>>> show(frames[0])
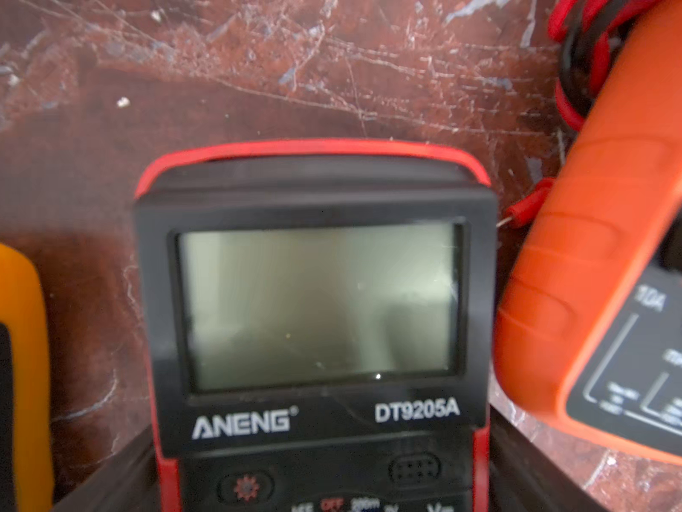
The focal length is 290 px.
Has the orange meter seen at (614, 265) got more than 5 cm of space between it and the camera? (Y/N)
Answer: Y
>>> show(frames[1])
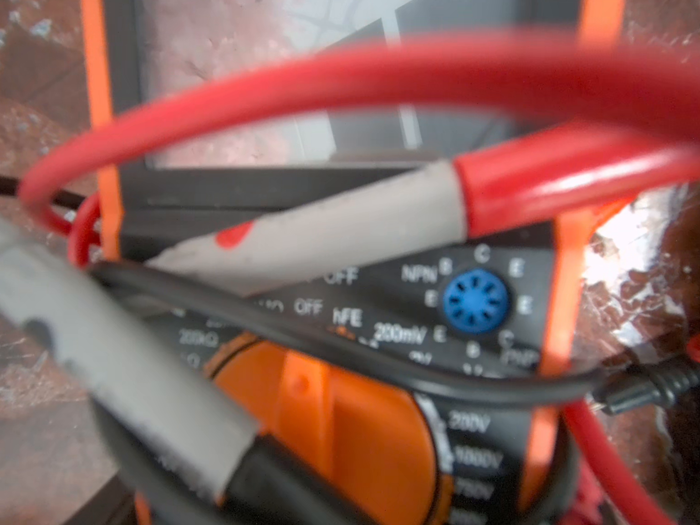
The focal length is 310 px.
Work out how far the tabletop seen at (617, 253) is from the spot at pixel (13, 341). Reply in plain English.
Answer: The direct distance between the tabletop seen at (617, 253) and the spot at pixel (13, 341) works out to 18.9 cm.
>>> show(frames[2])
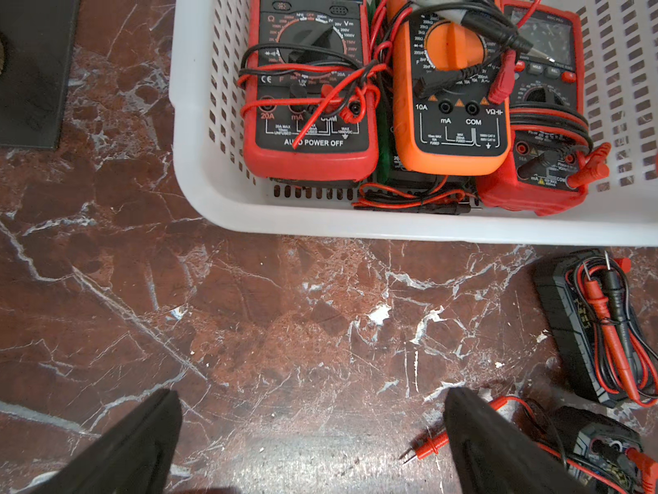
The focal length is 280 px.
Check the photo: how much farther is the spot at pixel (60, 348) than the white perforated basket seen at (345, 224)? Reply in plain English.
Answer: Compared with the white perforated basket seen at (345, 224), the spot at pixel (60, 348) is farther from the lens by 5.8 cm.
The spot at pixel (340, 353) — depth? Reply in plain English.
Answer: Seen from the camera, the spot at pixel (340, 353) lies at a depth of 24.0 cm.
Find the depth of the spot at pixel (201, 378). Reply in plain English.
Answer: The spot at pixel (201, 378) sits 21.9 cm from the camera.
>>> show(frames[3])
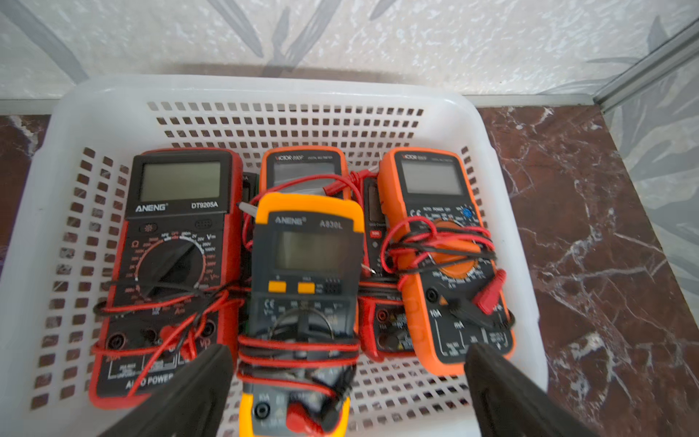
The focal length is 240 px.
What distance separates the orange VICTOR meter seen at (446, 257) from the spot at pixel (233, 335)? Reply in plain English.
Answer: Going straight from the orange VICTOR meter seen at (446, 257) to the spot at pixel (233, 335) covers 17.0 cm.
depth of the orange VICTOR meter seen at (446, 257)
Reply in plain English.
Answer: The camera sees the orange VICTOR meter seen at (446, 257) at a depth of 18.7 cm.
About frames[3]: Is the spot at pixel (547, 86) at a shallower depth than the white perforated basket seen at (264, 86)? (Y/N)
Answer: N
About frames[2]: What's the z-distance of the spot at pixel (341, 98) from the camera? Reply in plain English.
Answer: The camera's distance to the spot at pixel (341, 98) comes out to 16.3 cm.
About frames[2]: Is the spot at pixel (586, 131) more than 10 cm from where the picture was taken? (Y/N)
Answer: Y
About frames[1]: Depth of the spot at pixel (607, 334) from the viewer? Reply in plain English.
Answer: Measured from the camera, the spot at pixel (607, 334) is 10.5 cm away.
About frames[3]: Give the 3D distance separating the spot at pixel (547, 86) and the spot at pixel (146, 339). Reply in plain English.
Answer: The actual distance between the spot at pixel (547, 86) and the spot at pixel (146, 339) is close to 62.1 cm.
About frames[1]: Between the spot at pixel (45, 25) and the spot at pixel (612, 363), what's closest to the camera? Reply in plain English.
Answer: Between the spot at pixel (612, 363) and the spot at pixel (45, 25), the nearer to the camera turns out to be the spot at pixel (45, 25).
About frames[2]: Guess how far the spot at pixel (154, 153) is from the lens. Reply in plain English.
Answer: The range from the camera to the spot at pixel (154, 153) is 23.4 cm.
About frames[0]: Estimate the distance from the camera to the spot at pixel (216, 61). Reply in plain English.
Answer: From where the picture was taken, the spot at pixel (216, 61) is about 8.5 cm away.
